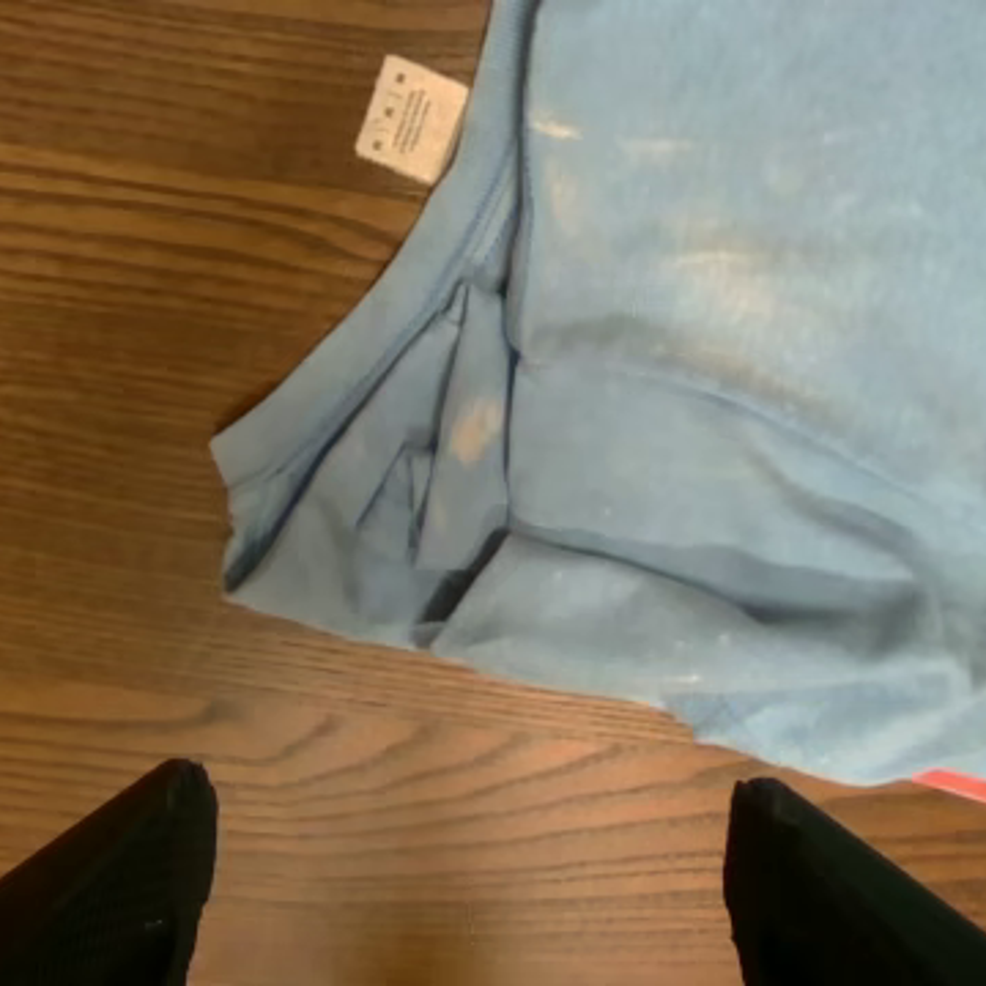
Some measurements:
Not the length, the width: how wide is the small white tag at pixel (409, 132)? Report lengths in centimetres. I'd say 2.3 cm.
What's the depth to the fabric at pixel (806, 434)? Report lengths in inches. It's roughly 10.3 in from the lens.
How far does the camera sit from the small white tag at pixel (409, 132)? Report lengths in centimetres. That's 23.5 cm.
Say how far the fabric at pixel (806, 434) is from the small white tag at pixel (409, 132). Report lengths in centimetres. roughly 14.1 cm
